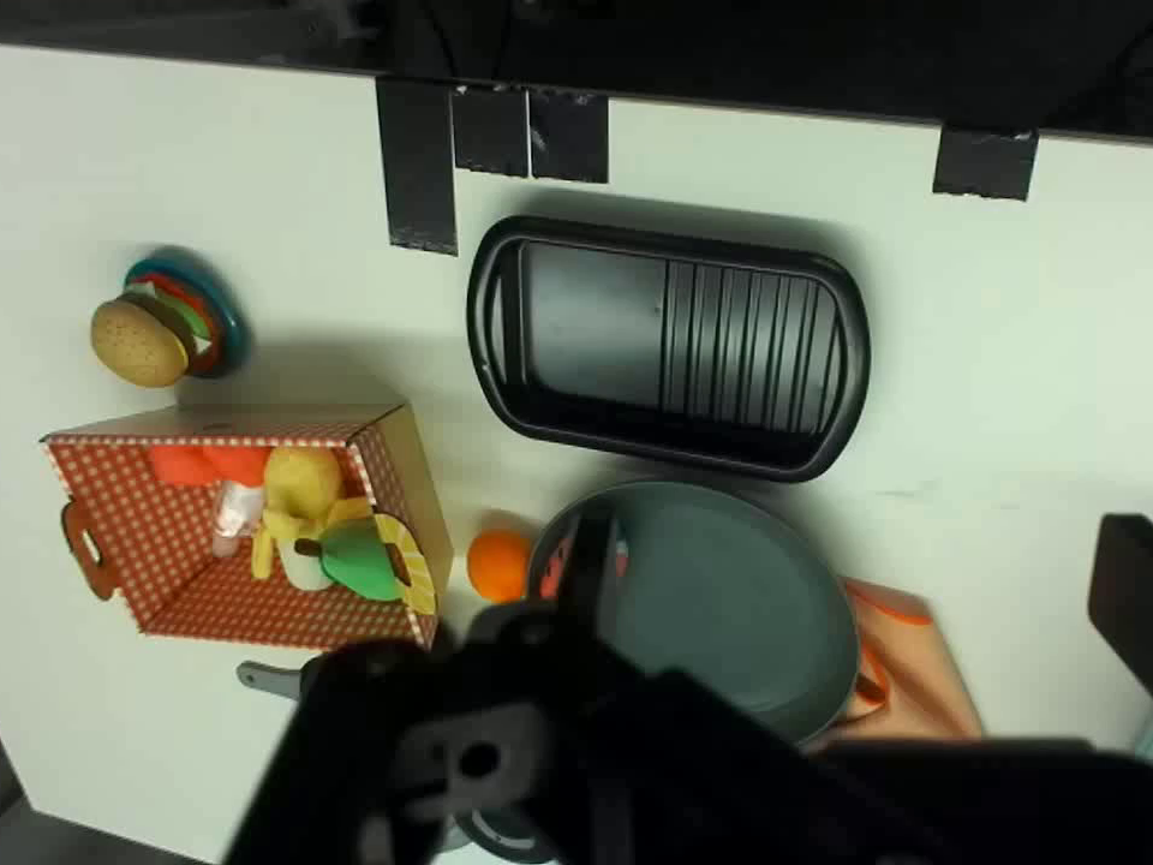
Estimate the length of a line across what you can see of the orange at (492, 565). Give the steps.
True size ≈ 4.7 cm
Endpoints: (466, 565), (527, 565)
Apparent size = 527 - 466 = 61 px
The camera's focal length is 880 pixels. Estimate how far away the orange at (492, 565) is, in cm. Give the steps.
Distance = focal length · true size / apparent size = 880 · 4.7 / 61 = 67.8 cm
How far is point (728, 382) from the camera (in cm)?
57.5
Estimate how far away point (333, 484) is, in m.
0.660
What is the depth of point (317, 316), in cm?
63.9
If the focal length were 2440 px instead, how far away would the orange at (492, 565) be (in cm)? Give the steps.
Distance = focal length · true size / apparent size = 2440 · 4.7 / 61 = 188.0 cm
